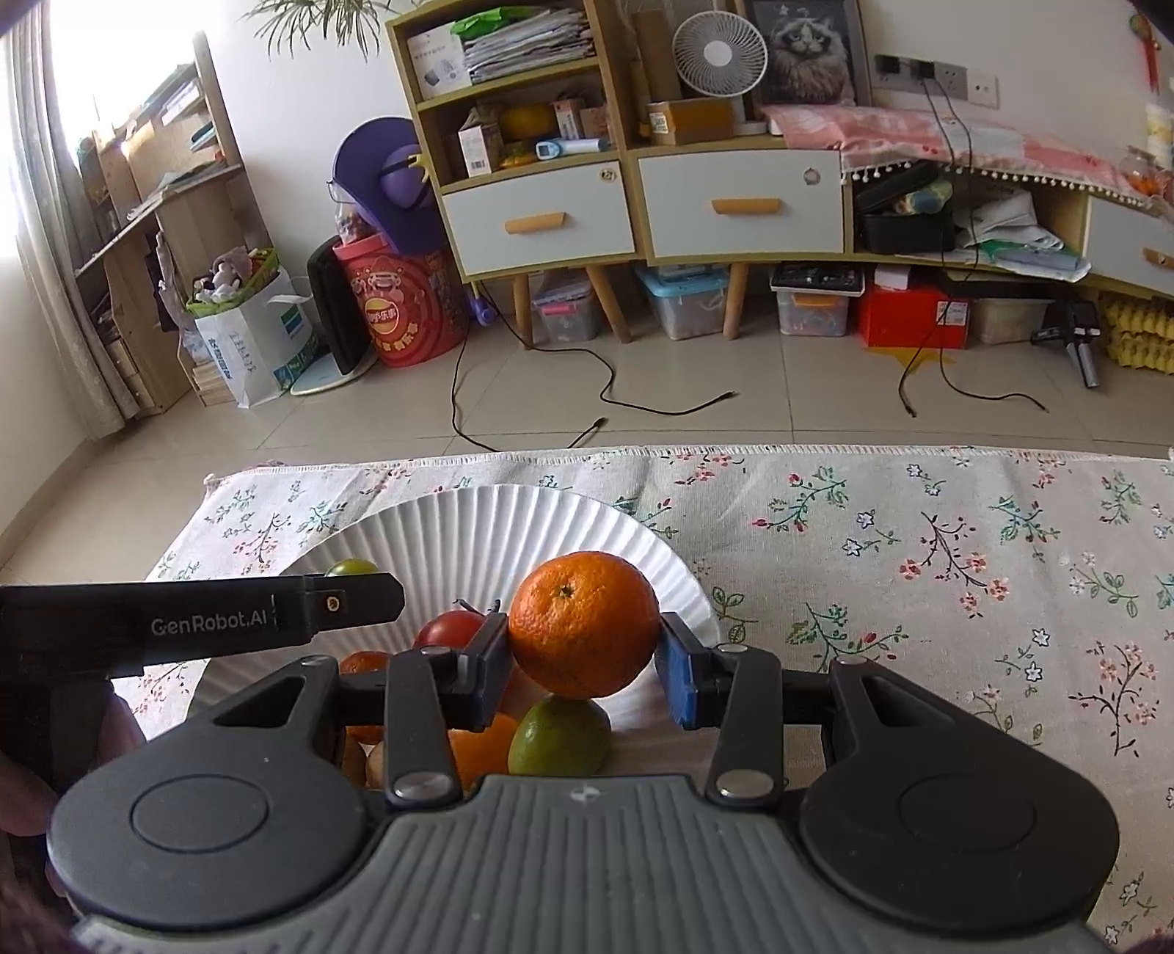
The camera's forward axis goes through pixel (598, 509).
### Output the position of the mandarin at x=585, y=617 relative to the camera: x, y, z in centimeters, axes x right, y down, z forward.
(0.1, 2.8, 12.5)

